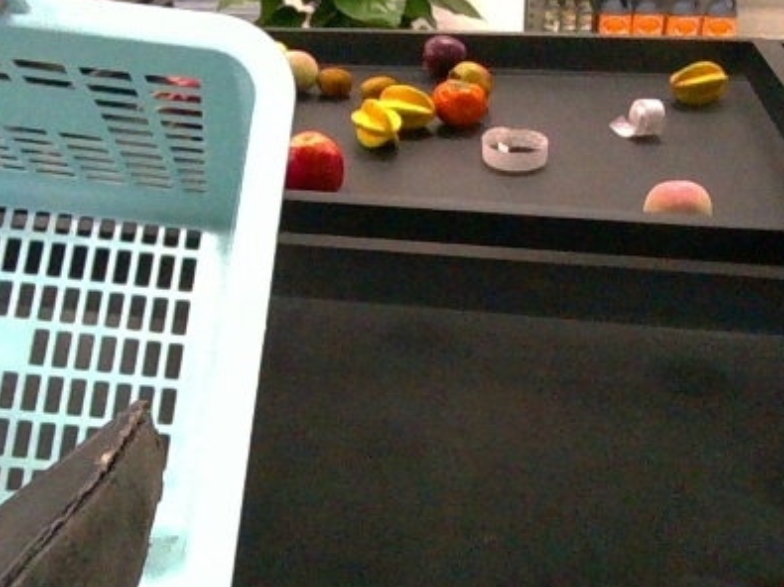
[request] How much do the fingers need to go left or right to get in line with the basket at pixel (x=24, y=193) in inches? Round it.
[reply] Roughly 9 inches to the left.
[request] I'd like the distance from the camera to the basket at pixel (x=24, y=193). Use inches. Round it.
[reply] Close to 19 inches.
